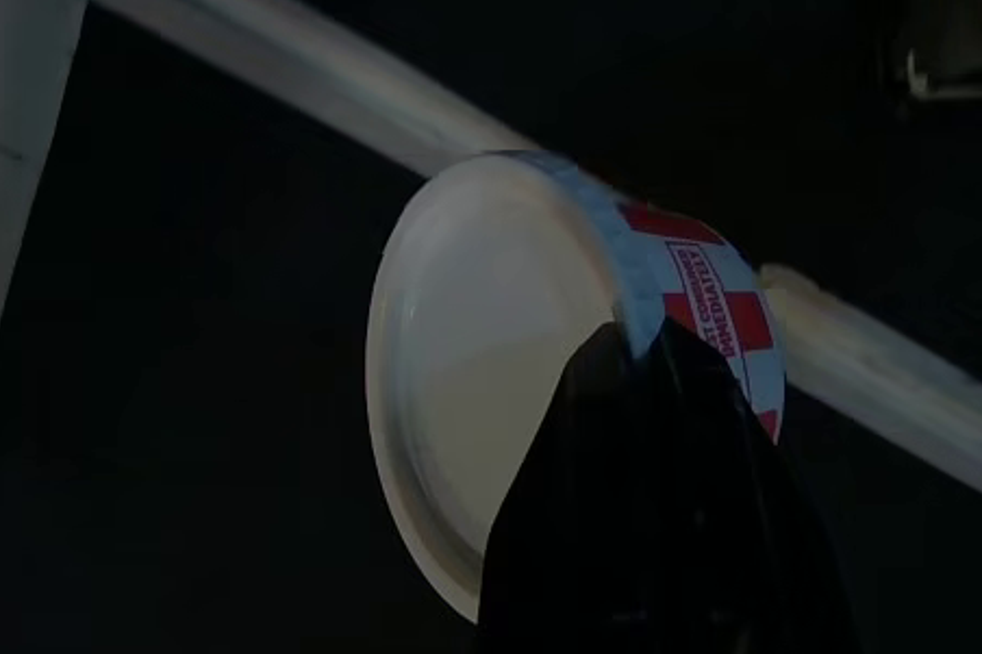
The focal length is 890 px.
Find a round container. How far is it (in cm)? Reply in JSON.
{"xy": [513, 255], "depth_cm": 13.6}
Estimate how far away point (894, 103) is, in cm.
47.6
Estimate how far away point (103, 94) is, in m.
0.552
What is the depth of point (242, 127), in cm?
54.6
